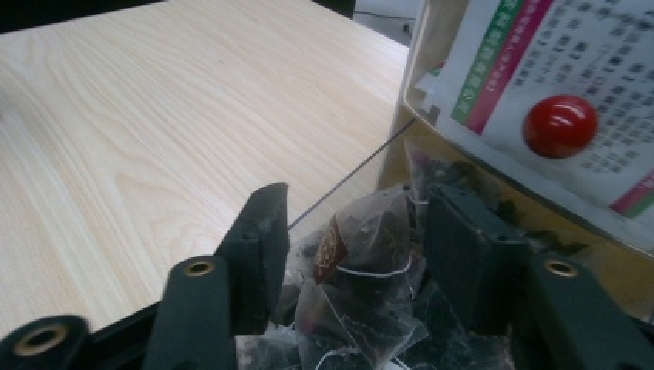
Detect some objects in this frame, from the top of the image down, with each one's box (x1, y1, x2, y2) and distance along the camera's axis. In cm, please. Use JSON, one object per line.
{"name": "red ball", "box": [523, 94, 598, 159], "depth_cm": 8.8}
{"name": "clear plastic packet", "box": [295, 187, 426, 368], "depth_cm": 12.2}
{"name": "clear plastic packet", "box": [236, 325, 302, 370], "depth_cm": 14.1}

